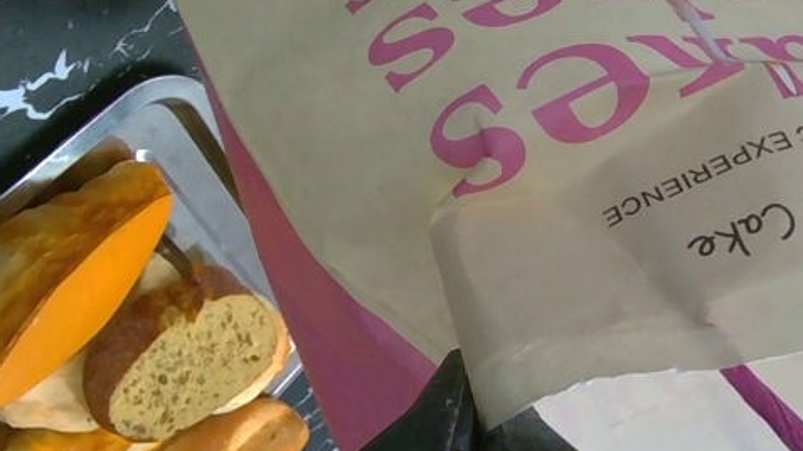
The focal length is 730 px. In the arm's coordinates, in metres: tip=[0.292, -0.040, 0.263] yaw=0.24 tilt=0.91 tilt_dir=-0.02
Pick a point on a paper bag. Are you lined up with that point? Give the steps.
Paper bag: pixel (642, 175)
Where the gripper would land if it went straight down: (347, 258)
Error right in the image: about 0.044 m
Error up in the image: about 0.022 m
Image right, in the arm's axes = (cos(yaw), sin(yaw)) = (cos(0.24), sin(0.24)) = (0.971, 0.238)
Image up, in the arm's axes = (-sin(yaw), cos(yaw)) = (-0.238, 0.971)
Move = error right * image right + error up * image up = 0.044 * (0.971, 0.238) + 0.022 * (-0.238, 0.971) = (0.037, 0.032) m
Goal = tip + move = (0.292, -0.040) + (0.037, 0.032) = (0.329, -0.008) m
Length of the move = sqrt(0.037^2 + 0.032^2) = 0.049 m
Lined up (within 0.02 m)? 0.049 >= 0.02, so no
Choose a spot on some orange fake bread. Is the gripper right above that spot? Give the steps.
Orange fake bread: pixel (53, 276)
Where the gripper would land if it went straight down: (347, 258)
Error right in the image: about -0.048 m
Error up in the image: about -0.128 m
Image right, in the arm's axes = (cos(yaw), sin(yaw)) = (cos(0.24), sin(0.24)) = (0.971, 0.238)
Image up, in the arm's axes = (-sin(yaw), cos(yaw)) = (-0.238, 0.971)
Move = error right * image right + error up * image up = -0.048 * (0.971, 0.238) + (-0.128) * (-0.238, 0.971) = (-0.016, -0.136) m
Goal = tip + move = (0.292, -0.040) + (-0.016, -0.136) = (0.276, -0.176) m
Length of the move = sqrt((-0.016)^2 + (-0.136)^2) = 0.137 m
Lined up (within 0.02 m)? 0.137 >= 0.02, so no
